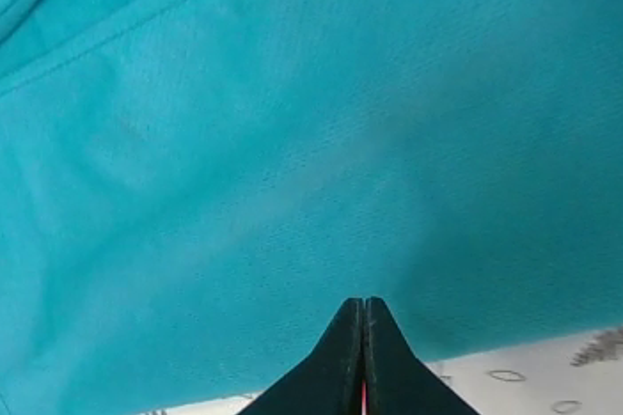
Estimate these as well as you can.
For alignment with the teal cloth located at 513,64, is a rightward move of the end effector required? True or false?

True

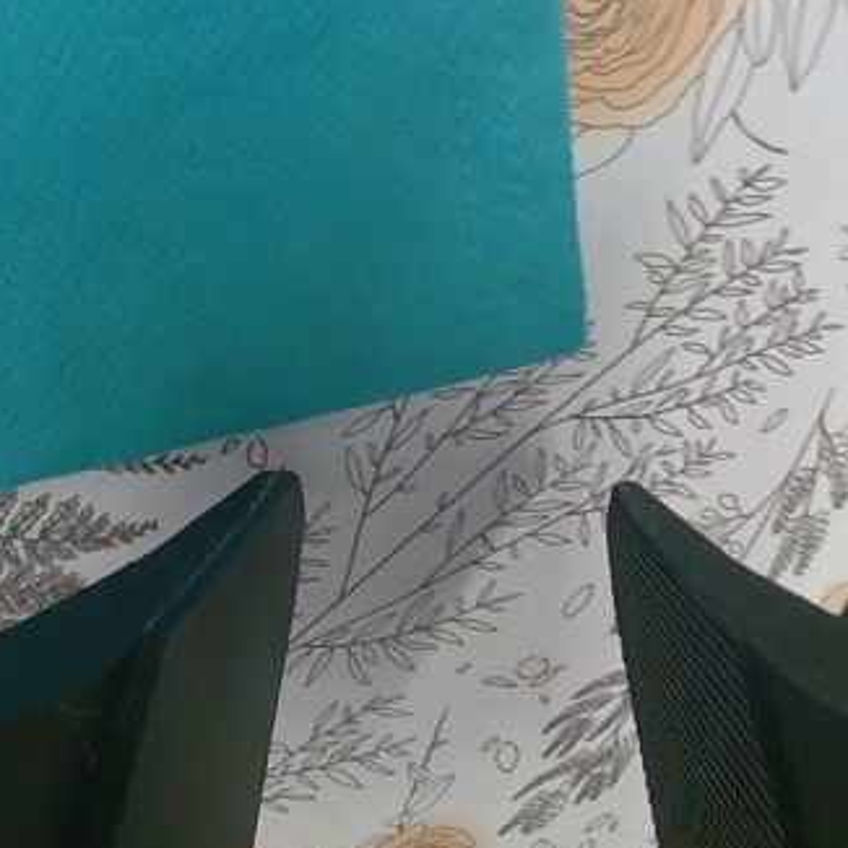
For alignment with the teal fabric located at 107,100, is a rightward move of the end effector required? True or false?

False

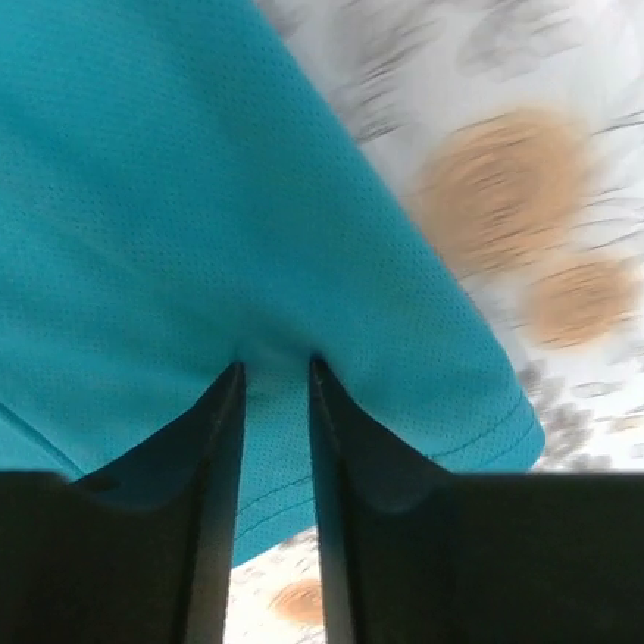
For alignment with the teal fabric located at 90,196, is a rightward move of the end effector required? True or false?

False

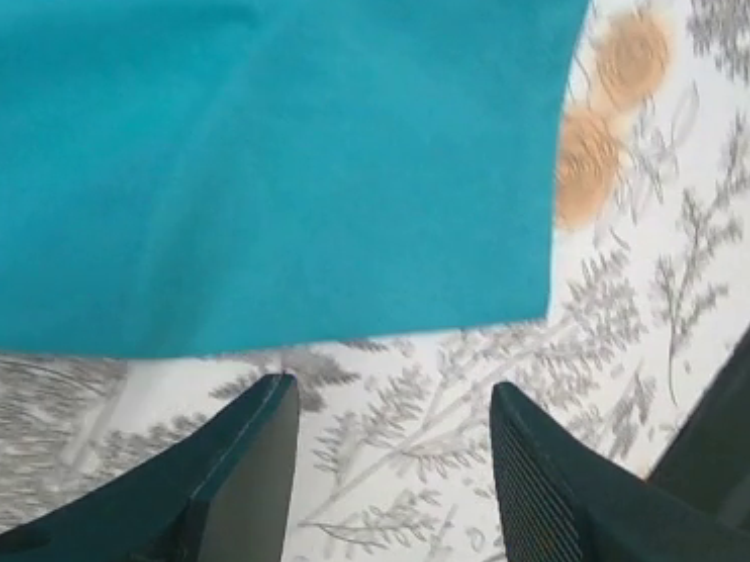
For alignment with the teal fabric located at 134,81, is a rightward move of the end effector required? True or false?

False

